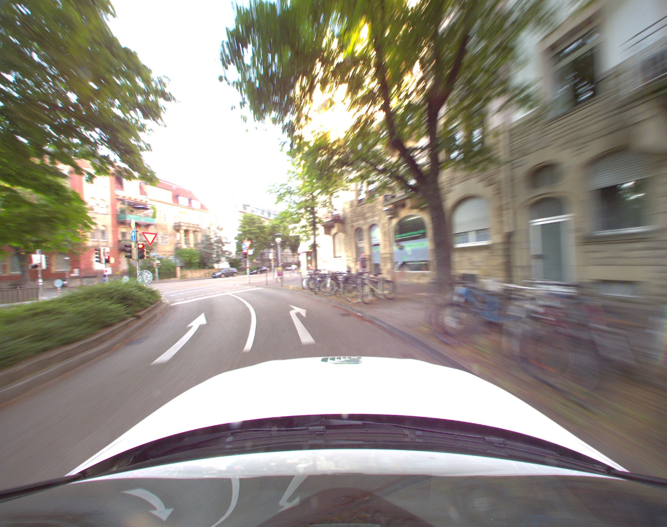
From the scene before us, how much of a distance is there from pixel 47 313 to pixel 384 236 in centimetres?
1415

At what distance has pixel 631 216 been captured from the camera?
20.7 feet

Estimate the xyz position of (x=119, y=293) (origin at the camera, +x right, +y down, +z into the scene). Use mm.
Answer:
(-7016, 1014, 8010)

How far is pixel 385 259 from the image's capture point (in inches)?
615

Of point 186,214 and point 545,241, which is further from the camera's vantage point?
point 186,214

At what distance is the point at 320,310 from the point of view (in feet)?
27.0

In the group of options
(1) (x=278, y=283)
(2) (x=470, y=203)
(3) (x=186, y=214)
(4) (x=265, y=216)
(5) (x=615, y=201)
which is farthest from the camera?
(4) (x=265, y=216)

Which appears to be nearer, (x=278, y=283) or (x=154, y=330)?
(x=154, y=330)

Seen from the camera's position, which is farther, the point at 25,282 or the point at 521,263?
the point at 25,282

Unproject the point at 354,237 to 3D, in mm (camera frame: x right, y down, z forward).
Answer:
(1210, -1763, 18345)

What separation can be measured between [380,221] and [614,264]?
10915 mm

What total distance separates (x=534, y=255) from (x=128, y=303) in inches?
521

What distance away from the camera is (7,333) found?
4.67 metres

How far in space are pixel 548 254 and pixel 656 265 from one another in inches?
95.2

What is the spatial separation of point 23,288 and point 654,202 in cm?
5338

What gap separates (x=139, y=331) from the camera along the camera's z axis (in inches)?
275

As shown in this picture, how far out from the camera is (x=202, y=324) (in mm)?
7054

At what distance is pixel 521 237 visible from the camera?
27.0ft

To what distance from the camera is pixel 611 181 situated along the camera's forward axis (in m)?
6.21

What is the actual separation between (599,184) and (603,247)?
5.33ft

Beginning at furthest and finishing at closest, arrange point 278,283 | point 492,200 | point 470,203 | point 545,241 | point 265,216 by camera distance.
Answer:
1. point 265,216
2. point 278,283
3. point 470,203
4. point 492,200
5. point 545,241

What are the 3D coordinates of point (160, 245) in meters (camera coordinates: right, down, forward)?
(-31.12, -2.81, 43.61)

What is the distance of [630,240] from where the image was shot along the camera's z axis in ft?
18.9
